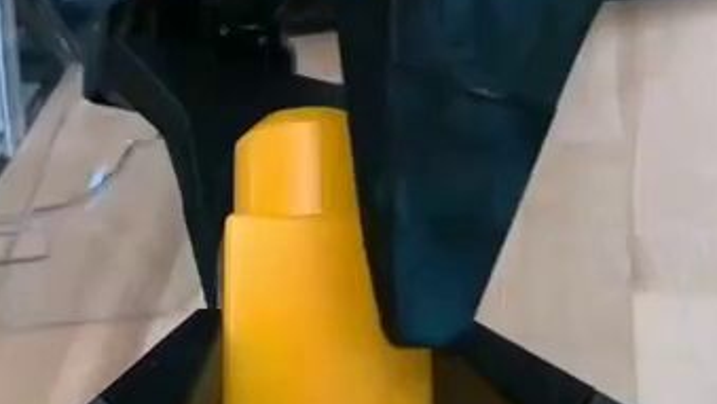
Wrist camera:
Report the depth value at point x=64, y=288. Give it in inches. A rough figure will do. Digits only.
16
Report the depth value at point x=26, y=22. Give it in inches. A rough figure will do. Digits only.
20
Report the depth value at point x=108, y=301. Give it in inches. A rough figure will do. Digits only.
15
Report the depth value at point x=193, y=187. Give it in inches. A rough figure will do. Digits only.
6
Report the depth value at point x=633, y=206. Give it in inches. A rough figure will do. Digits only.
14
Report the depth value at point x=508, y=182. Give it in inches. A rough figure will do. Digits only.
4
